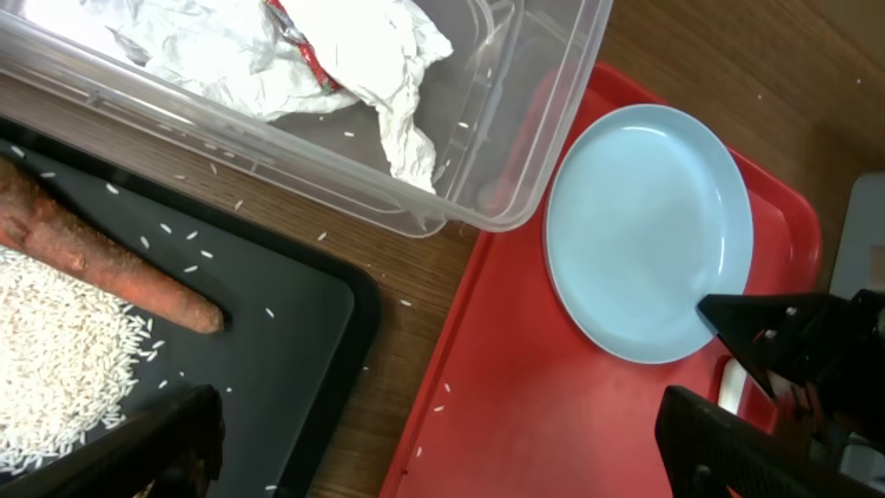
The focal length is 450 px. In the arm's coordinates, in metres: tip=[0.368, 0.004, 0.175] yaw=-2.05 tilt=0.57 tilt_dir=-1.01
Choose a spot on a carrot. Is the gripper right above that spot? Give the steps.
Carrot: pixel (96, 256)
Where the gripper would land: (346, 315)
Error right in the picture ~ -0.120 m
Error up in the picture ~ 0.033 m
Picture right, in the arm's axes = (cos(yaw), sin(yaw)) = (cos(-2.05), sin(-2.05)) = (-0.461, -0.887)
Picture up, in the arm's axes = (-sin(yaw), cos(yaw)) = (0.887, -0.461)
Move = error right * picture right + error up * picture up = -0.120 * (-0.461, -0.887) + 0.033 * (0.887, -0.461) = (0.085, 0.091) m
Goal = tip + move = (0.368, 0.004) + (0.085, 0.091) = (0.453, 0.095) m
Length of the move = sqrt(0.085**2 + 0.091**2) = 0.125 m
Lined up (within 0.02 m)? 0.125 >= 0.02, so no
